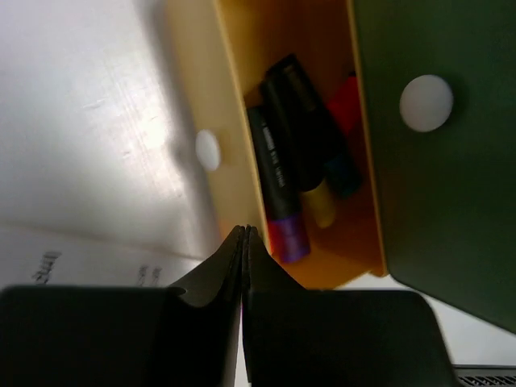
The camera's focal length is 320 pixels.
**How far does the pulled-out yellow drawer at (230, 121) sit from the gripper fingertips? Roughly is fine. Write numbers in words.**
five centimetres

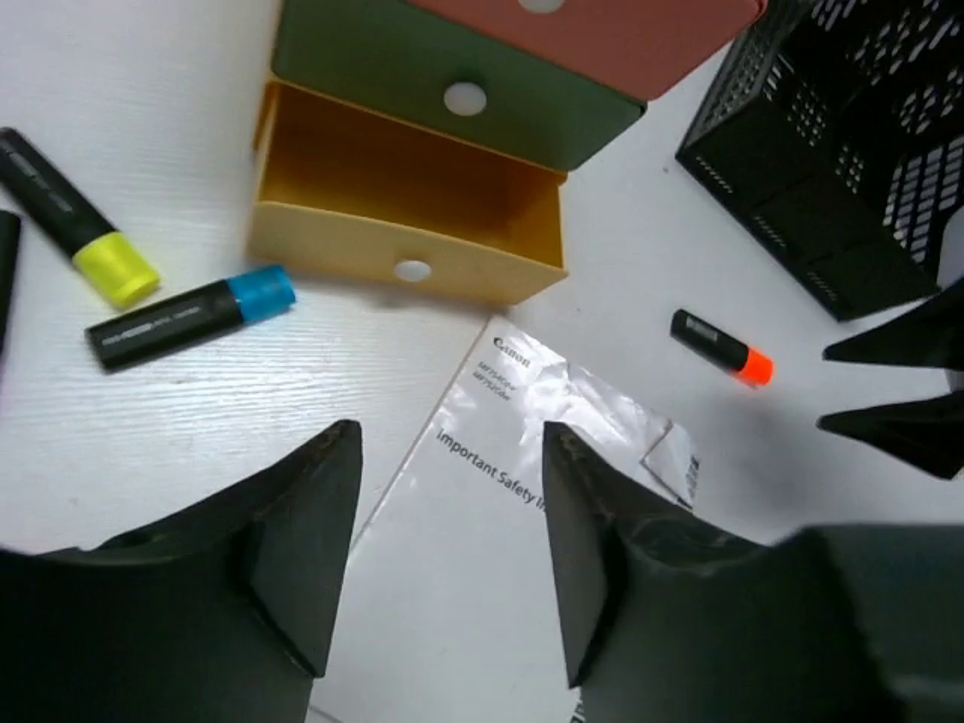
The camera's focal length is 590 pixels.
**How far does the white safety booklet sit from the gripper fingertips? Roughly is fine. Write numbers in words.**
twenty-four centimetres

